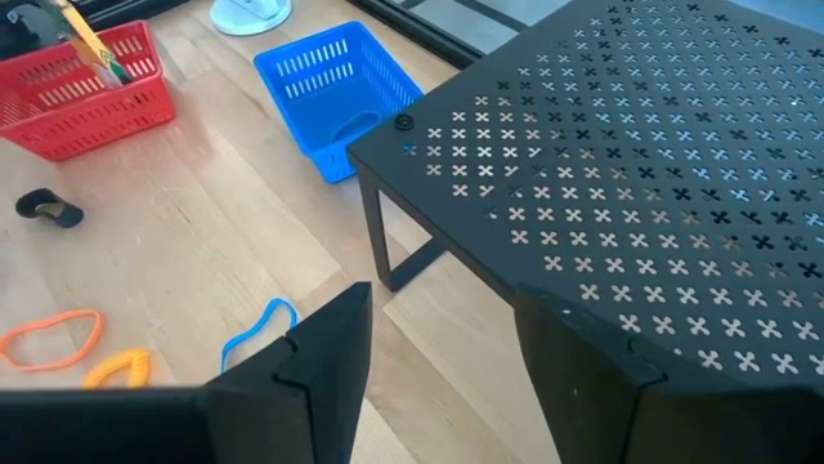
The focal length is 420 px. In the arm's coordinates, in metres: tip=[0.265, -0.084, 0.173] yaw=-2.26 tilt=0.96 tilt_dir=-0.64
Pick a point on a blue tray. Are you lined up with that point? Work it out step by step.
Blue tray: pixel (337, 89)
Going straight down, the gripper lands at: (450, 424)
Error right in the picture ≈ -0.104 m
Error up in the picture ≈ 0.329 m
Picture right, in the arm's axes = (cos(yaw), sin(yaw)) = (cos(-2.26), sin(-2.26)) = (-0.636, -0.772)
Picture up, in the arm's axes = (-sin(yaw), cos(yaw)) = (0.772, -0.636)
Move = error right × picture right + error up × picture up = -0.104 × (-0.636, -0.772) + 0.329 × (0.772, -0.636) = (0.320, -0.129) m
New position = tip + move = (0.265, -0.084) + (0.320, -0.129) = (0.585, -0.213) m
Distance to move = √(0.320² + (-0.129)²) = 0.345 m
Lined up (within 0.02 m)? 0.345 ≥ 0.02, so no
